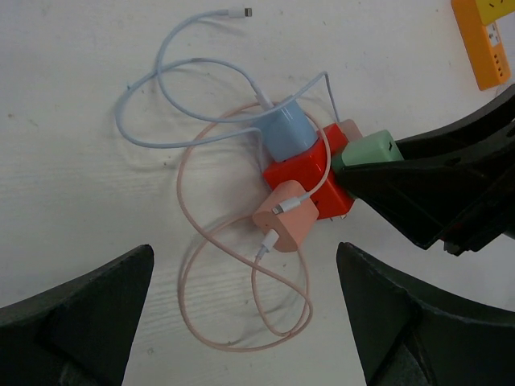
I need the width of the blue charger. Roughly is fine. 40 millimeters
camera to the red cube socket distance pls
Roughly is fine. 244 millimeters
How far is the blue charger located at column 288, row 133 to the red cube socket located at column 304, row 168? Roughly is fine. 31 millimeters
